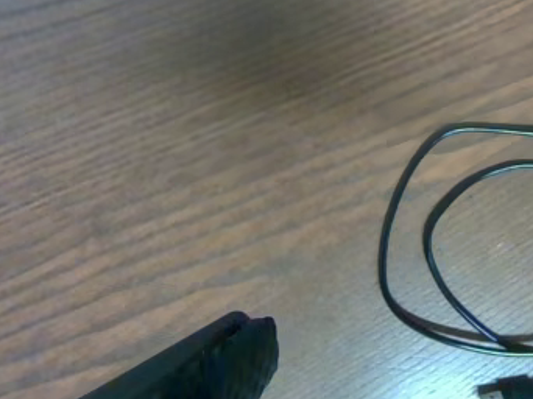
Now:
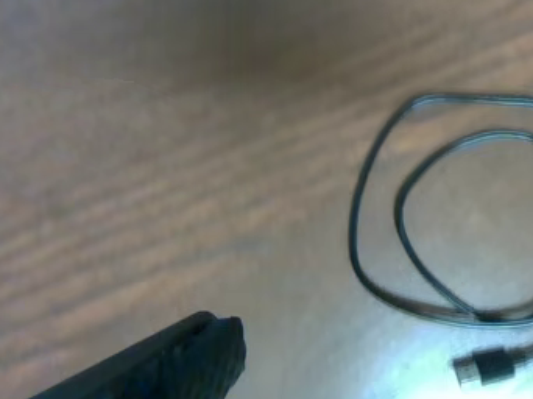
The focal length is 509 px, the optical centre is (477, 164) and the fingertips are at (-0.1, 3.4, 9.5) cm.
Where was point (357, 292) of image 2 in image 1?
[385, 316]
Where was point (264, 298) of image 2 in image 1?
[295, 319]
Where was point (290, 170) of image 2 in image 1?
[324, 195]
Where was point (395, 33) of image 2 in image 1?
[427, 63]
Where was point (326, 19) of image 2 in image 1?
[361, 48]
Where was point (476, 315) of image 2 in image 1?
[500, 342]
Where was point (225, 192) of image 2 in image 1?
[260, 215]
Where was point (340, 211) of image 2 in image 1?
[371, 236]
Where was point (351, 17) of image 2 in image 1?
[385, 47]
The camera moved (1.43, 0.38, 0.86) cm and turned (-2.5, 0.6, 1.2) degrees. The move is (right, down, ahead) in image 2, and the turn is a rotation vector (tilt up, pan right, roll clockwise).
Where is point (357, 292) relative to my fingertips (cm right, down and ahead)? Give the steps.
In image 1: (385, 316)
Lens distortion: small
Corrected for the turn = (385, 316) rotated by (2.5, -0.6, -1.2) degrees = (384, 294)
Shift in x = 384 - 357 = 27 px
Pixels from centre = 384 - 477 = -93 px
Depth = (focal length * move right - pixels from centre * move ahead) / shift = (509 * 1.43 - (-93) * 0.86) / 27 = (727.87 - (-79.98)) / 27 = 807.85 / 27 = 29.9 cm
Right of the camera = (x - centre x) * depth / focal length = (357 - 477) * 29.9 / 509 = -7.0 cm
Down from the camera = (y - centre y) * depth / focal length = (292 - 164) * 29.9 / 509 = 7.5 cm
From the fingertips = (right, down, depth) - fingertips = (-7.0, 7.5, 29.9) - (-0.1, 3.4, 9.5) = (-6.9, 4.1, 20.4) cm
Would closing now pinch that exact spot? no
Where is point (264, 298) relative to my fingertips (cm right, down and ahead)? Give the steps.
In image 1: (295, 319)
Lens distortion: small
Corrected for the turn = (295, 319) rotated by (2.5, -0.6, -1.2) degrees = (294, 299)
Shift in x = 294 - 264 = 30 px
Pixels from centre = 294 - 477 = -183 px
Depth = (focal length * move right - pixels from centre * move ahead) / shift = (509 * 1.43 - (-183) * 0.86) / 30 = (727.87 - (-157.38)) / 30 = 885.25 / 30 = 29.5 cm
Right of the camera ≈ -12.5 cm
Down from the camera ≈ 7.9 cm
From the fingertips = (right, down, depth) - fingertips = (-12.5, 7.9, 29.5) - (-0.1, 3.4, 9.5) = (-12.4, 4.5, 20.0) cm
Would closing now pinch that exact spot? no
